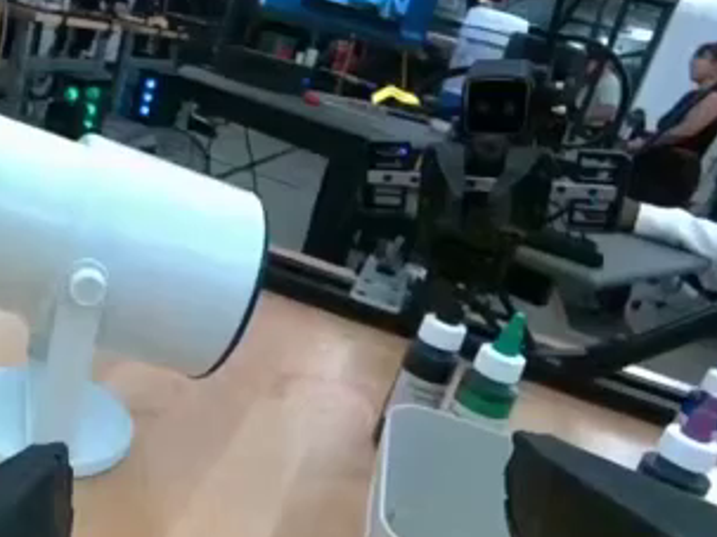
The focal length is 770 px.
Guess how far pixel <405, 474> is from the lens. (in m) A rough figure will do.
Somewhere near 0.40 metres.
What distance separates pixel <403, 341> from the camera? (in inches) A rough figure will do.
Looks like 28 inches.
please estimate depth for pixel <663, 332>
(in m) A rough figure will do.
Depth: 0.77 metres.
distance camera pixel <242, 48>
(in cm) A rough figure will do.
Looks like 110 centimetres.
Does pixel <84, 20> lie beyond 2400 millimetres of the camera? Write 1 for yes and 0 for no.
1
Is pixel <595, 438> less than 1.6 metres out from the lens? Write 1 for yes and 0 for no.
1
